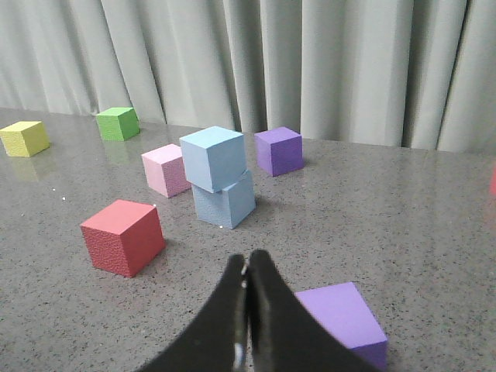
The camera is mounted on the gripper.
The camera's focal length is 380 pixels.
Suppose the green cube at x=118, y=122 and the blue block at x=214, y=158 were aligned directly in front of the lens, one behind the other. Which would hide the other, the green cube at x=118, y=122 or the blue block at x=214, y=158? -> the blue block
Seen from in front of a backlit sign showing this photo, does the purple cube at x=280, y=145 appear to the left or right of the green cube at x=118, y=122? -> right
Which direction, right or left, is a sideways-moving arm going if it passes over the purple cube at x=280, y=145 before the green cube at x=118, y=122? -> left
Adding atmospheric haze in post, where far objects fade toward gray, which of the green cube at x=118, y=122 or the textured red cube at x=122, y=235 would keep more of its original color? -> the textured red cube
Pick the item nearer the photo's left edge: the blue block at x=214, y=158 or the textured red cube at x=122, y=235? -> the textured red cube
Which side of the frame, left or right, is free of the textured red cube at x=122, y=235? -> right
